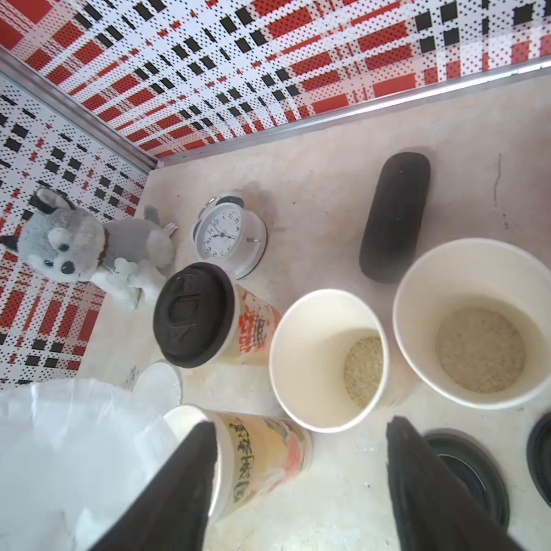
Q: What is the current distance between the fingertips and the white clock at column 227, row 234? In cm, please. Round it. Number only.
A: 43
